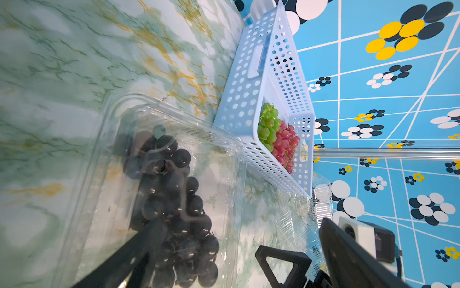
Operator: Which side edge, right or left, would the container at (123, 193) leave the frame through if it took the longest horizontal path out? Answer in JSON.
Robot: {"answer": "right"}
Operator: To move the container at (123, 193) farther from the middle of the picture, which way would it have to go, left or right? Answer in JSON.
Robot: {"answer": "left"}
